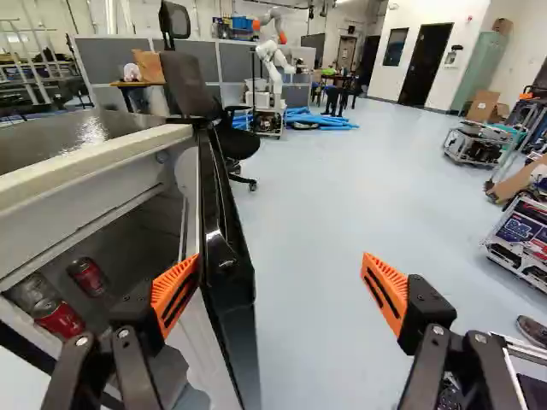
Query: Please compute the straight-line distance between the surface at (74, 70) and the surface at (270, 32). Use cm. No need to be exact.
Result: Roughly 467 cm.
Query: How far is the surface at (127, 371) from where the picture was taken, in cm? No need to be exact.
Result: Roughly 9 cm.
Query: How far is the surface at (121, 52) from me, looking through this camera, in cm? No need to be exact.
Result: Roughly 234 cm.
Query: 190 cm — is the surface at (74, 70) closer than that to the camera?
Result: No.
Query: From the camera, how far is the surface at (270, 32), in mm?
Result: Roughly 3531 mm.
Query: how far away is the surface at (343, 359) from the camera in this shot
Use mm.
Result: Roughly 782 mm.
